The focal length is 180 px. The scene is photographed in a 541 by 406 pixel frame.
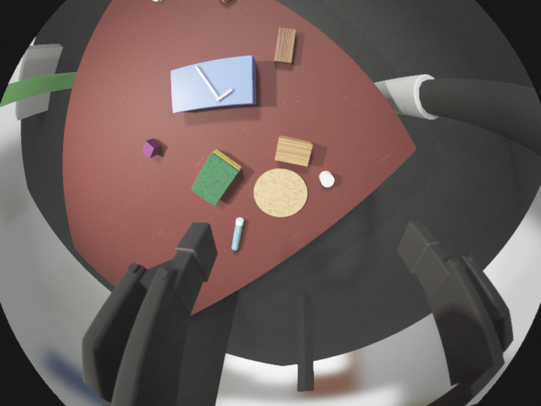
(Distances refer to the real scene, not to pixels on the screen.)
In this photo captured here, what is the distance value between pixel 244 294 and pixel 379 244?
4.308 feet

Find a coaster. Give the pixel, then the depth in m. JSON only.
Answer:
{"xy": [280, 192], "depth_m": 0.337}

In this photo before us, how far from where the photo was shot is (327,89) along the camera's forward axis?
0.241m

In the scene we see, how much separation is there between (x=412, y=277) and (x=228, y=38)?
7.493 feet

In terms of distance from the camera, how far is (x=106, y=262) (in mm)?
583

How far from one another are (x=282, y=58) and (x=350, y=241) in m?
1.231

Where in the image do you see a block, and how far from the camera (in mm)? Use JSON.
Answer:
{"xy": [293, 150], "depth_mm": 271}

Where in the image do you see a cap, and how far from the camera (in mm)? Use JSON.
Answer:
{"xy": [326, 179], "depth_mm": 300}

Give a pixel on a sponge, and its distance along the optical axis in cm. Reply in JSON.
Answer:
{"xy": [216, 177], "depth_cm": 30.5}

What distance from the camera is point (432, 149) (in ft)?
2.597

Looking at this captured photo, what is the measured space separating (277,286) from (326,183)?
143.2cm

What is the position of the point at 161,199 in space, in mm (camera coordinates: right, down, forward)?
(-256, -8, 370)

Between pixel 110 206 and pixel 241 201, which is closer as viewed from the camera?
pixel 241 201

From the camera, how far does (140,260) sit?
0.512 metres

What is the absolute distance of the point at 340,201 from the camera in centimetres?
34.1

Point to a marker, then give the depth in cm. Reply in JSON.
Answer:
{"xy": [237, 234], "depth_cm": 38.1}

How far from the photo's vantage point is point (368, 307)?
170.3 centimetres

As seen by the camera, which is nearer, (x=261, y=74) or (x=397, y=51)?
(x=261, y=74)

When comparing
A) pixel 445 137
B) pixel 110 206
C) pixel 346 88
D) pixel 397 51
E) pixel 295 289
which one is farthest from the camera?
pixel 295 289

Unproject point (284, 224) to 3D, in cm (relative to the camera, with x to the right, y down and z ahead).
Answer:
(2.9, 4.5, 37.7)

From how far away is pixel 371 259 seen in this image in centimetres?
126.9

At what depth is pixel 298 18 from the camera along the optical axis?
0.179m

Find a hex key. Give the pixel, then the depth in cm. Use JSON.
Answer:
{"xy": [211, 87], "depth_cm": 21.8}
